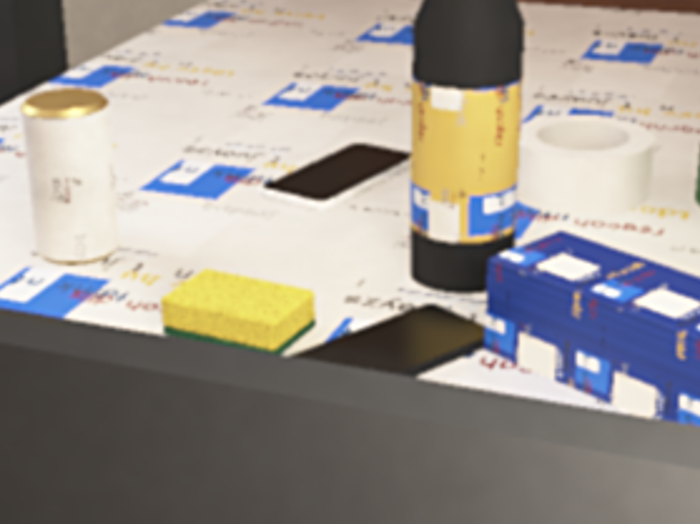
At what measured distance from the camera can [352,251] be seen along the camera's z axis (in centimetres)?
113.5

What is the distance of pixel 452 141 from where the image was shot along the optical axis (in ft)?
3.34

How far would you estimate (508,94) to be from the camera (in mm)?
1014

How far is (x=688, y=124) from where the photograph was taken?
1413mm

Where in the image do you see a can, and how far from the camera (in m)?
(71, 174), 1.083 m

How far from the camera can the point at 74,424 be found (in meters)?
0.40

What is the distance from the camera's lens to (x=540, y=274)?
3.041ft

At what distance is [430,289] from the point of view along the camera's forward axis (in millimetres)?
1069

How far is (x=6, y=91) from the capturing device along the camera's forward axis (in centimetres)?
204.9

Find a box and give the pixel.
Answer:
(651, 337)
